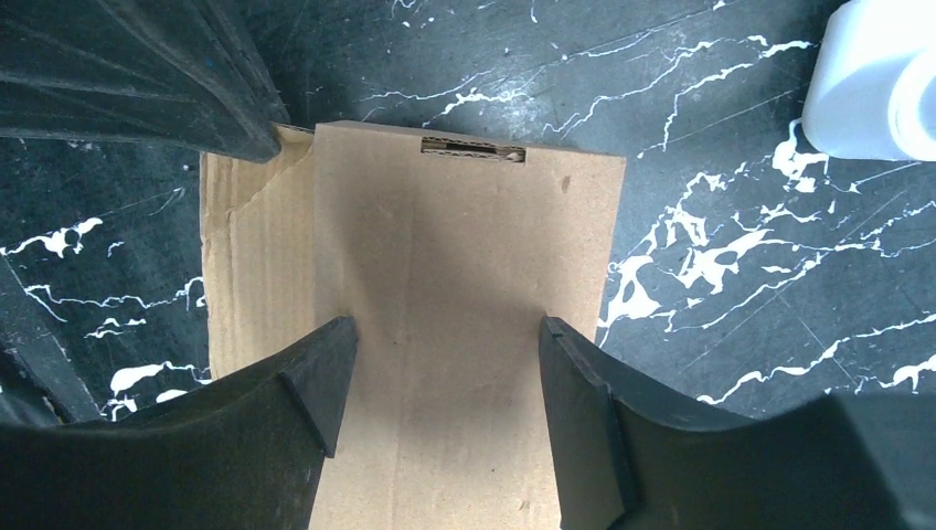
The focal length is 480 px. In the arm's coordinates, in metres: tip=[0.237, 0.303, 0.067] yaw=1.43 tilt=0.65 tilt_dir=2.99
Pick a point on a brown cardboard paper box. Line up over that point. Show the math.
Brown cardboard paper box: pixel (434, 236)
Going straight down, the gripper lands at: (443, 325)
Gap right in the picture: about -0.003 m
Gap up in the picture: about 0.028 m
Picture right, in the arm's axes = (cos(yaw), sin(yaw)) = (cos(1.43), sin(1.43)) = (0.140, 0.990)
Picture up, in the arm's axes = (-sin(yaw), cos(yaw)) = (-0.990, 0.140)
Move = gap right * picture right + gap up * picture up = -0.003 * (0.140, 0.990) + 0.028 * (-0.990, 0.140) = (-0.028, 0.001) m
New position = tip + move = (0.237, 0.303) + (-0.028, 0.001) = (0.209, 0.304) m
Length of the move = sqrt((-0.028)^2 + 0.001^2) = 0.028 m
Lined up before the move (within 0.02 m)? 0.028 >= 0.02, so no
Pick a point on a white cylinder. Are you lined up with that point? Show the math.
White cylinder: pixel (869, 113)
Going straight down, the gripper lands at: (443, 325)
Gap right in the picture: about 0.131 m
Gap up in the picture: about 0.065 m
Picture right, in the arm's axes = (cos(yaw), sin(yaw)) = (cos(1.43), sin(1.43)) = (0.140, 0.990)
Picture up, in the arm's axes = (-sin(yaw), cos(yaw)) = (-0.990, 0.140)
Move = gap right * picture right + gap up * picture up = 0.131 * (0.140, 0.990) + 0.065 * (-0.990, 0.140) = (-0.046, 0.139) m
New position = tip + move = (0.237, 0.303) + (-0.046, 0.139) = (0.191, 0.442) m
Length of the move = sqrt((-0.046)^2 + 0.139^2) = 0.146 m
Lined up (within 0.02 m)? 0.146 >= 0.02, so no
